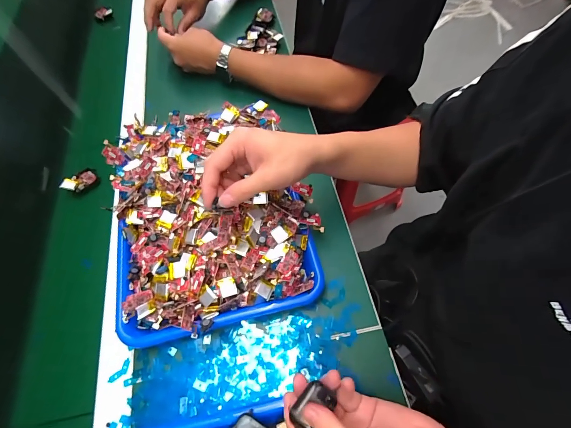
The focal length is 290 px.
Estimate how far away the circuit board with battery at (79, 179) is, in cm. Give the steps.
Edge pixels: (60, 188), (96, 172)
Actual span: about 6.4 cm
Span in pixels = sqrt((96 - 60)^2 + (188 - 172)^2) = 39 px
Distance = focal length * actual span / span in pixels = 290 * 6.4 / 39 = 47.6 cm
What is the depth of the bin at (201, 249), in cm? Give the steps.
Edge pixels: (226, 101), (224, 325)
Actual span: about 30.7 cm
Span in pixels = sqrt((226 - 224)^2 + (325 - 101)^2) = 224 px
Distance = focal length * actual span / span in pixels = 290 * 30.7 / 224 = 39.7 cm
